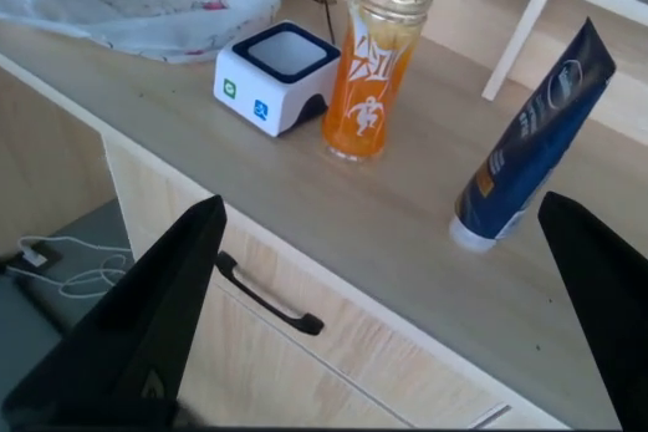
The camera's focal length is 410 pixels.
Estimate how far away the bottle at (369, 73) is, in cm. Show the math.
Real size ≈ 5.8 cm
Endpoints: (339, 64), (401, 83)
Apparent size = sqrt((401 - 339)^2 + (83 - 64)^2) = 65 px
Depth = focal length * real size / apparent size = 410 * 5.8 / 65 = 36.6 cm
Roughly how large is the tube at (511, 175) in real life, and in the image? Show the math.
Real size ≈ 19.5 cm
Endpoints: (461, 245), (604, 46)
Apparent size = sqrt((604 - 461)^2 + (245 - 46)^2) = 245 px
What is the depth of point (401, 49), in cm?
33.6
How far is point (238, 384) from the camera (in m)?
0.716
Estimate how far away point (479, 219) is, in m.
0.353
